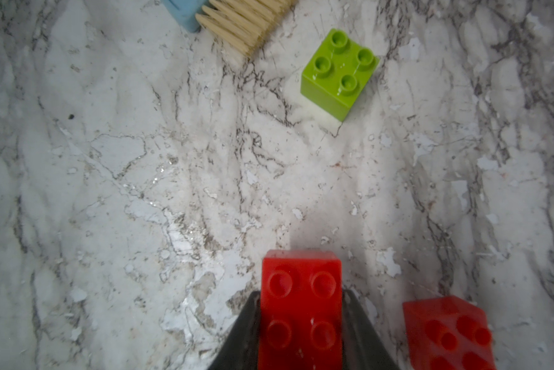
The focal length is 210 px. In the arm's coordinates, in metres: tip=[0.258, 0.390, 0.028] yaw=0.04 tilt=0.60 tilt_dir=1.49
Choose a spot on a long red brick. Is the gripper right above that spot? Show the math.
Long red brick: at (301, 291)
Where the gripper would land: (297, 305)
Offset right in the picture ~ 0.000 m
Offset up in the picture ~ 0.009 m
Picture right, in the arm's axes = (cos(yaw), sin(yaw)) = (cos(0.04), sin(0.04)) = (0.999, 0.040)
Picture up, in the arm's axes = (-sin(yaw), cos(yaw)) = (-0.040, 0.999)
Move = offset right * picture right + offset up * picture up = 0.000 * (0.999, 0.040) + 0.009 * (-0.040, 0.999) = (0.000, 0.009) m
New position = tip + move = (0.258, 0.390) + (0.000, 0.009) = (0.258, 0.399) m
Length of the move = sqrt(0.000**2 + 0.009**2) = 0.009 m
Lined up (within 0.02 m)? 0.009 < 0.02, so yes
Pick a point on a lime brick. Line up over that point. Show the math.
Lime brick: at (338, 66)
Where the gripper would land: (297, 305)
Offset right in the picture ~ 0.022 m
Offset up in the picture ~ 0.111 m
Picture right, in the arm's axes = (cos(yaw), sin(yaw)) = (cos(0.04), sin(0.04)) = (0.999, 0.040)
Picture up, in the arm's axes = (-sin(yaw), cos(yaw)) = (-0.040, 0.999)
Move = offset right * picture right + offset up * picture up = 0.022 * (0.999, 0.040) + 0.111 * (-0.040, 0.999) = (0.018, 0.112) m
New position = tip + move = (0.258, 0.390) + (0.018, 0.112) = (0.276, 0.502) m
Length of the move = sqrt(0.018**2 + 0.112**2) = 0.113 m
Already lined up (within 0.02 m)? 0.113 >= 0.02, so no
